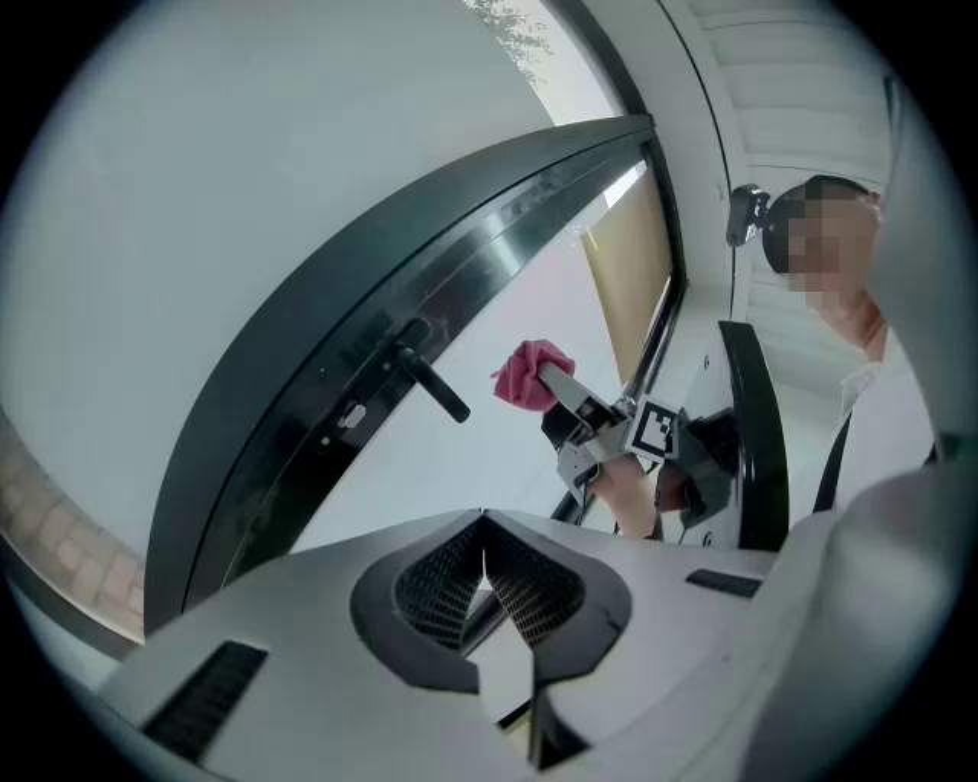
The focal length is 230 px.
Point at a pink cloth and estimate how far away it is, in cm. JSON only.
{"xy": [517, 384], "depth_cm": 29.7}
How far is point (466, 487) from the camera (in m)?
0.483
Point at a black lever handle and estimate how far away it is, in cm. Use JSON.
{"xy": [413, 362], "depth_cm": 25.0}
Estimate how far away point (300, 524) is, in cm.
22.9
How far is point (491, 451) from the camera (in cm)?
50.6
